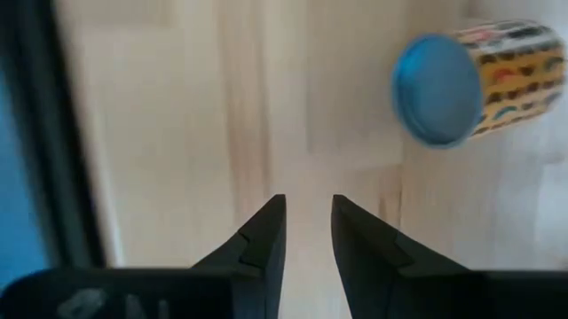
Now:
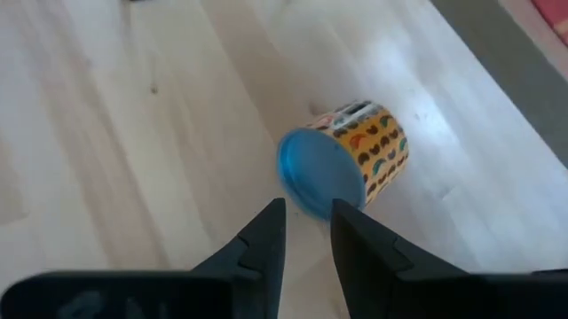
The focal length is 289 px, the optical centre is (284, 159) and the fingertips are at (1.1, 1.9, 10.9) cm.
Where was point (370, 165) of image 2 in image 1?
[496, 107]
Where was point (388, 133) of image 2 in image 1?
[543, 80]
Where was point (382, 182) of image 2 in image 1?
[494, 128]
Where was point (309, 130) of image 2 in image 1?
[452, 42]
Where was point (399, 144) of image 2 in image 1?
[546, 97]
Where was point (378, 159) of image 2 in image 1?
[510, 105]
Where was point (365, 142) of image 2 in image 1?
[508, 81]
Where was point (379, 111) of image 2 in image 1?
[551, 48]
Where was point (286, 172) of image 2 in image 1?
[402, 75]
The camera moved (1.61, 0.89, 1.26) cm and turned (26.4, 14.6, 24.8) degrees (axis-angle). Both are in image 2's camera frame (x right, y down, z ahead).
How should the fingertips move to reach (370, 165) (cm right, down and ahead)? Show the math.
In image 1: (496, 107)
Lens distortion: small, but the point shifts too little to triangulate reliably
Estimated depth: about 15.5 cm
Right of the camera = (x - centre x) * depth / focal length = (370 - 284) * 15.5 / 289 = 4.6 cm
Down from the camera = (y - centre y) * depth / focal length = (165 - 159) * 15.5 / 289 = 0.3 cm
Offset = (right, down, depth) - fingertips = (4.6, 0.3, 15.5) - (1.1, 1.9, 10.9) = (3.5, -1.6, 4.6) cm
Is that point where the fingertips would close? no
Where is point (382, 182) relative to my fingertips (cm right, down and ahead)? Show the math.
In image 1: (494, 128)
Lens distortion: small, but the point shifts too little to triangulate reliably
Estimated depth: about 16.9 cm
Right of the camera = (x - centre x) * depth / focal length = (382 - 284) * 16.9 / 289 = 5.7 cm
Down from the camera = (y - centre y) * depth / focal length = (182 - 159) * 16.9 / 289 = 1.3 cm
Offset = (right, down, depth) - fingertips = (5.7, 1.3, 16.9) - (1.1, 1.9, 10.9) = (4.6, -0.6, 6.0) cm
Is that point where the fingertips would close? no
